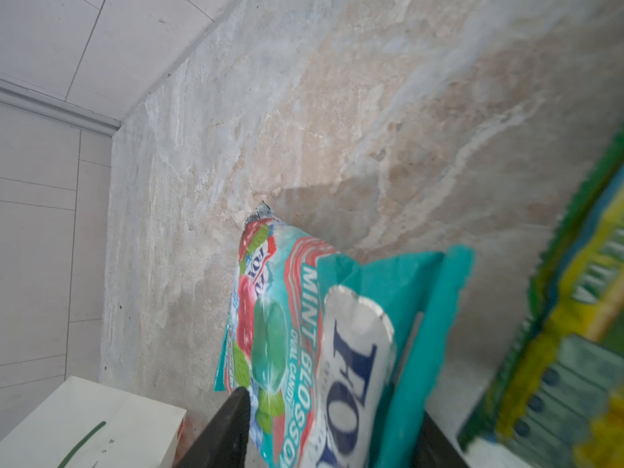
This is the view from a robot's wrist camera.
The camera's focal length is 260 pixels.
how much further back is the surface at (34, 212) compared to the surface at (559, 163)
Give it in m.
0.415 m
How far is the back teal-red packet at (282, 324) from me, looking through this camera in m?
0.122 m
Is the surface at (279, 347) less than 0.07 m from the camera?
no
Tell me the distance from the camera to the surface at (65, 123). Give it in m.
0.542 m
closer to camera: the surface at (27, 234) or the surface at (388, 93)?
the surface at (388, 93)
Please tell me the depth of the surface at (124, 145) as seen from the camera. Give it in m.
0.484 m
